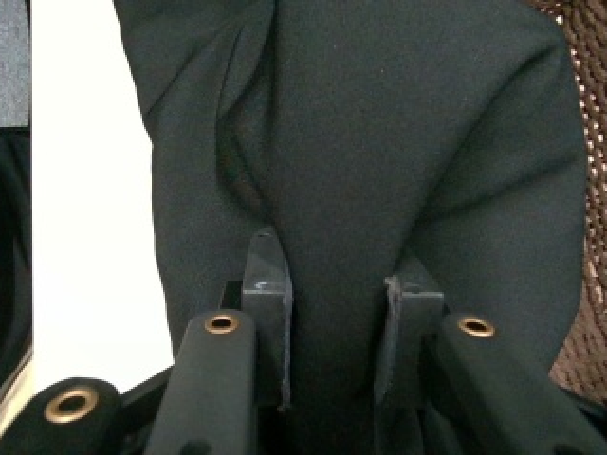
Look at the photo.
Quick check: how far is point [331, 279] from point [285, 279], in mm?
9 mm

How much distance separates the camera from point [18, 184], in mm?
408 mm

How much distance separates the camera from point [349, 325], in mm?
78 mm

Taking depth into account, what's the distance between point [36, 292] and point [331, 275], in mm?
316 mm

